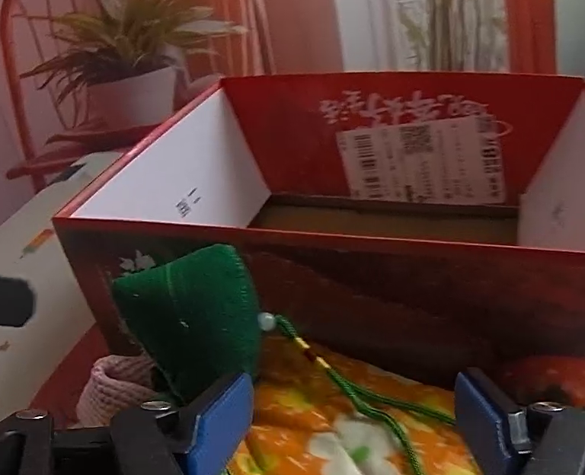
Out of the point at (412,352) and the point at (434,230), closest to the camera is the point at (412,352).
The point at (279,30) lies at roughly 32.6 inches from the camera.
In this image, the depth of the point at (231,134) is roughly 19.1 inches.
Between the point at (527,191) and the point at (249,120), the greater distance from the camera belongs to the point at (249,120).
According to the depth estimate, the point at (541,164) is 16.1 inches from the camera.
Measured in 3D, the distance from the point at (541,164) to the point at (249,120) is 9.7 inches.
